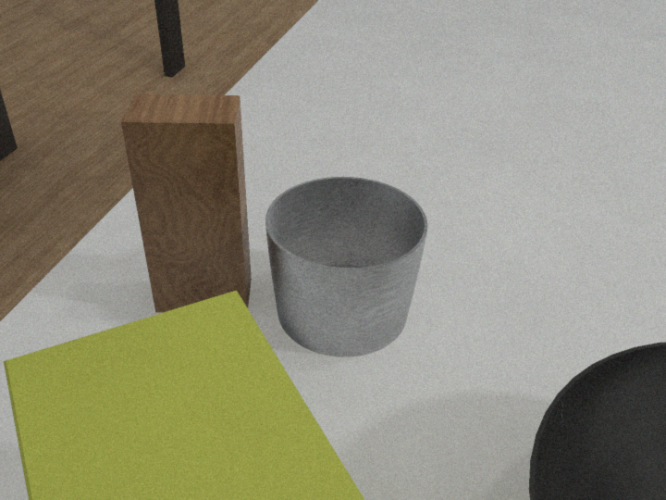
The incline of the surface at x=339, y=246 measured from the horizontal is 85 deg.
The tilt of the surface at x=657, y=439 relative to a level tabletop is 43 deg.
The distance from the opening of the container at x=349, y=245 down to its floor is 2.0 in.
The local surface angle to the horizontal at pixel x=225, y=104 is 0 deg.
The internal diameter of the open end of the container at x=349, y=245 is 2.7 in.
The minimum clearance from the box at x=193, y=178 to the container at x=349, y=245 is 0.4 in.
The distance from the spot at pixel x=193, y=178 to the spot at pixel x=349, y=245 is 3.8 in.
